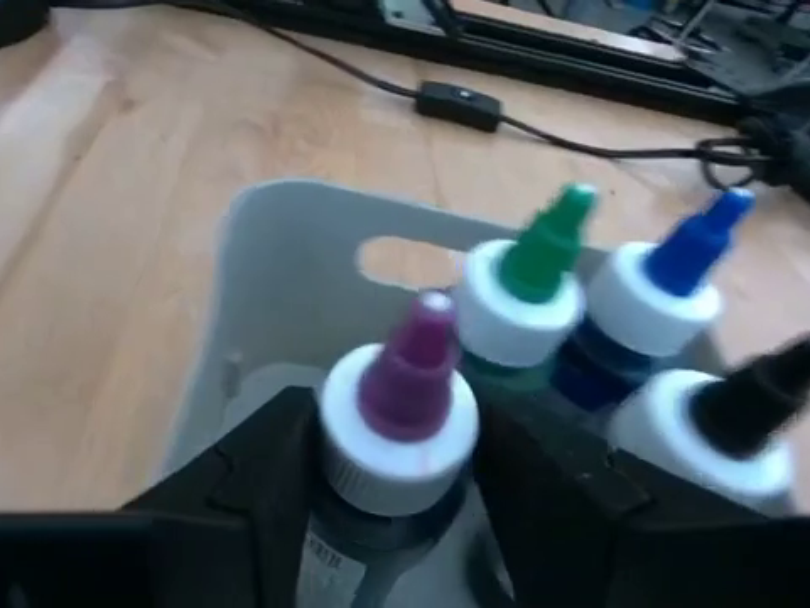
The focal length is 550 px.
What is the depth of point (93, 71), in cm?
32.2
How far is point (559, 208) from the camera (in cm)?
10.7
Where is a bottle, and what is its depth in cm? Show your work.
Location: (399, 419)
Endpoints: (322, 443), (468, 460)
Apparent size = sqrt((468 - 322)**2 + (460 - 443)**2) = 147 px
Physical size ~ 2.4 cm
Distance = focal length * physical size / apparent size = 550 * 2.4 / 147 = 9.0 cm
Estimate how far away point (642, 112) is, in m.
0.450
